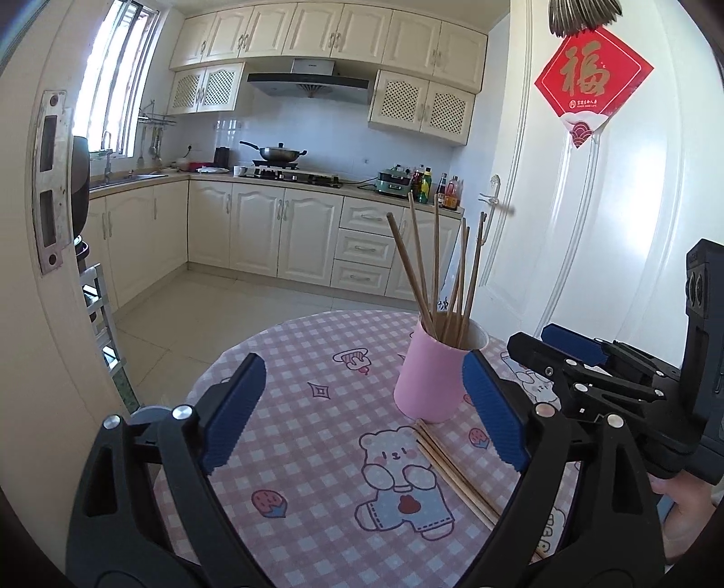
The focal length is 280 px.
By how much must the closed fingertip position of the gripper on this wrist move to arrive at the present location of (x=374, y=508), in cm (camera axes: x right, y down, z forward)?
(0.9, 16.0, 4.6)

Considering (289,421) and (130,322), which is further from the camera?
(130,322)

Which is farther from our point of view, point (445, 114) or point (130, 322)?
point (445, 114)

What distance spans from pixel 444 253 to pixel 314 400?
1759 millimetres

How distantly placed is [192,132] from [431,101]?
2.163m

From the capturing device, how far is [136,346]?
107.0 centimetres

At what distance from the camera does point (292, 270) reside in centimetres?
199.2

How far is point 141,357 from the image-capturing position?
1029 mm

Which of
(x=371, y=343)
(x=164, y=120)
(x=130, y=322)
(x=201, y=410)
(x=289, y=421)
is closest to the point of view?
(x=201, y=410)

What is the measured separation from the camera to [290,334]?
0.394m

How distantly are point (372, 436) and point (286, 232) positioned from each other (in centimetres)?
178.1

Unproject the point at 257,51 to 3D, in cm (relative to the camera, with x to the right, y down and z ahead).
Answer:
(-81.1, -172.5, 147.2)

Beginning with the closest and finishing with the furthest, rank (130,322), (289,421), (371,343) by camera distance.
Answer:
(289,421)
(371,343)
(130,322)

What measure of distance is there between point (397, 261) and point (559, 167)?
4.717 feet

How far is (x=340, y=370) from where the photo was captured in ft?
1.127

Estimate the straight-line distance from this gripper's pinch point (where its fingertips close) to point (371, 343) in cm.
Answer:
28.7

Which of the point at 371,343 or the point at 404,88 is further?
the point at 404,88

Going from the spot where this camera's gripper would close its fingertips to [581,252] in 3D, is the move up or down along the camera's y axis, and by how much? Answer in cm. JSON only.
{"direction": "up", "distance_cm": 9.4}

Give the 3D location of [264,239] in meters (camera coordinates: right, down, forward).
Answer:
(-0.716, -0.281, 1.899)

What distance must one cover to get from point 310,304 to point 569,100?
1.812 metres

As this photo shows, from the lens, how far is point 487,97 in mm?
1505

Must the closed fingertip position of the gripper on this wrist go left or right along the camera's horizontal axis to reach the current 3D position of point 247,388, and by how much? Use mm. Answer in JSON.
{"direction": "left", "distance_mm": 44}

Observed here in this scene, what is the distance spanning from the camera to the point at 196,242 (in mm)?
1899

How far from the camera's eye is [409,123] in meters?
1.814

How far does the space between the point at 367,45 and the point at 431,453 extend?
222.9cm

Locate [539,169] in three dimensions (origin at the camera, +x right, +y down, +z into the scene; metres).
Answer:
(0.488, -0.305, 0.624)

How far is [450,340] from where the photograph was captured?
30.1 cm
